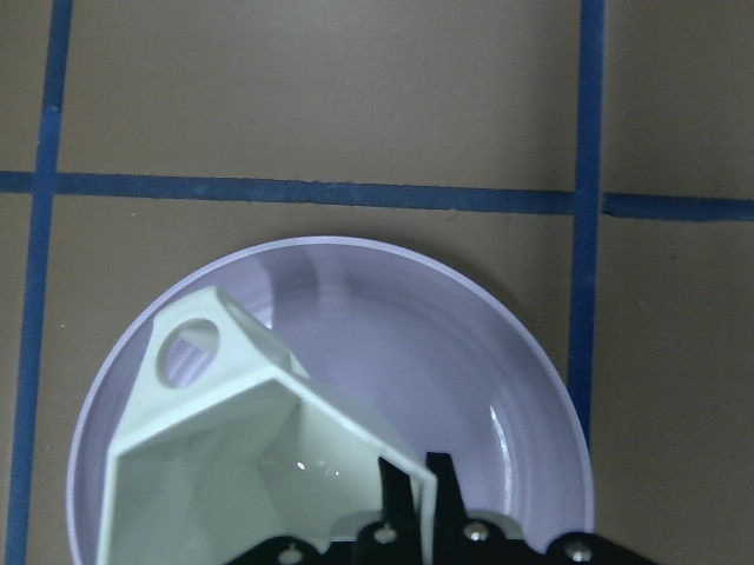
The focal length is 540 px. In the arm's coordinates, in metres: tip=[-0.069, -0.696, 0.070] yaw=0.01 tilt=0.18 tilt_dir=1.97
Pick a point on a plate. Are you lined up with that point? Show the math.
Plate: at (383, 324)
Going straight down, the gripper lands at: (421, 434)
Error right in the picture ≈ -0.016 m
Error up in the picture ≈ 0.045 m
Picture right, in the arm's axes = (cos(yaw), sin(yaw)) = (cos(0.01), sin(0.01)) = (1.000, 0.010)
Picture up, in the arm's axes = (-sin(yaw), cos(yaw)) = (-0.010, 1.000)
Move = error right × picture right + error up × picture up = -0.016 × (1.000, 0.010) + 0.045 × (-0.010, 1.000) = (-0.016, 0.045) m
New position = tip + move = (-0.069, -0.696) + (-0.016, 0.045) = (-0.085, -0.651) m
Length of the move = √((-0.016)² + 0.045²) = 0.048 m
Lined up (within 0.02 m)? 0.048 ≥ 0.02, so no
